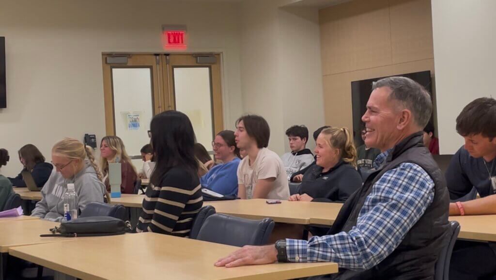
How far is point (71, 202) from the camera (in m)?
4.445
